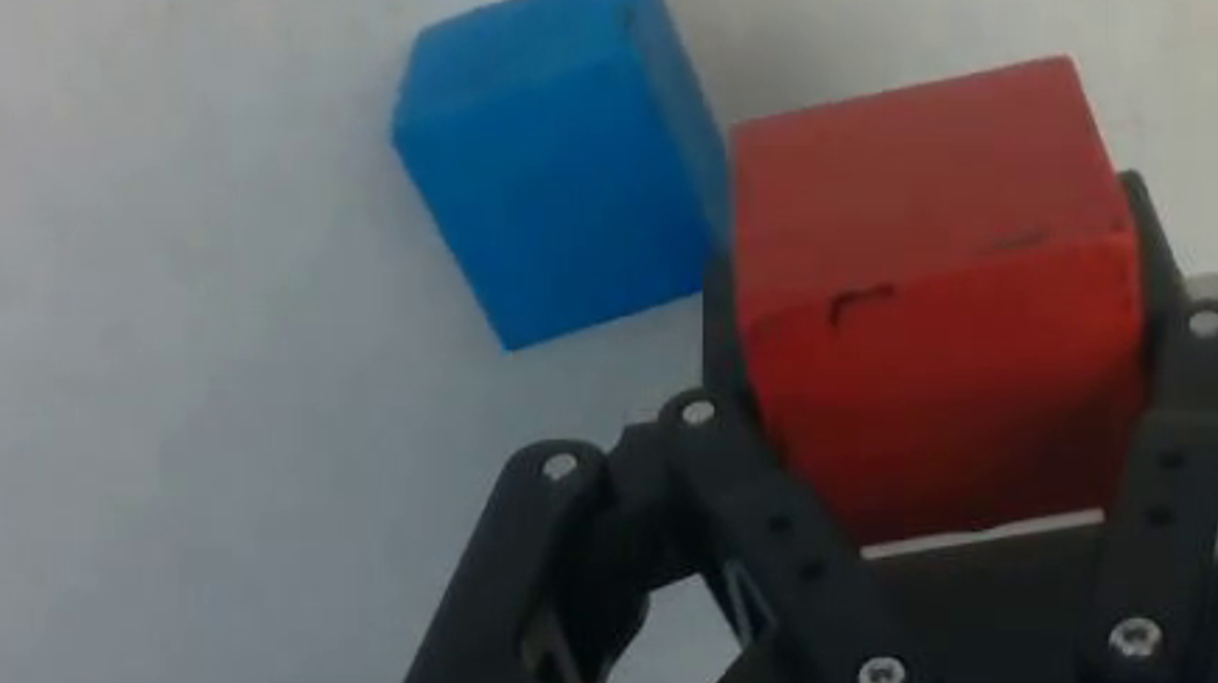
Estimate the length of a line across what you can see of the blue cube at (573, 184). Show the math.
Physical span ≈ 6.7 cm
Edge pixels: (506, 0), (621, 316)
Apparent span = √((621 - 506)² + (316 - 0)²) = 336 px
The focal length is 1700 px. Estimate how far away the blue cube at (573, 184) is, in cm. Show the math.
Distance from the camera = focal length × physical span / apparent span = 1700 × 6.7 / 336 = 33.9 cm
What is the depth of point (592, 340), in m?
0.39
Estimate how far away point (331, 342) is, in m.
0.39
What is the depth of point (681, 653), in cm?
44.9
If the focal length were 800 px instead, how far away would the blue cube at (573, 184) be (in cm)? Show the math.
Distance from the camera = focal length × physical span / apparent span = 800 × 6.7 / 336 = 16.0 cm
